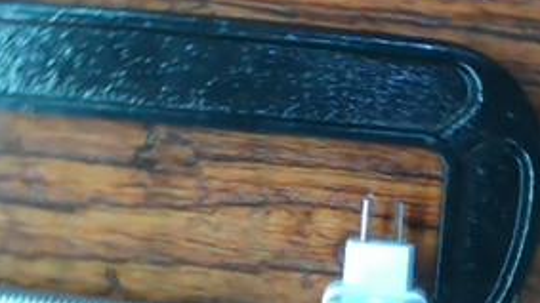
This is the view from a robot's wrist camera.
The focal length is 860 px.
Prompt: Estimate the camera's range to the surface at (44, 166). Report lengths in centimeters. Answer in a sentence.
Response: The camera's distance to the surface at (44, 166) comes out to 38.1 cm.

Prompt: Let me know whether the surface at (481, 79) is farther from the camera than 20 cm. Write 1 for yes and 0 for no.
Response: 1

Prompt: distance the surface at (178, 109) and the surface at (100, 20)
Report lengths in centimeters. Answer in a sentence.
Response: The vector from the surface at (178, 109) to the surface at (100, 20) has a length of 4.7 cm.

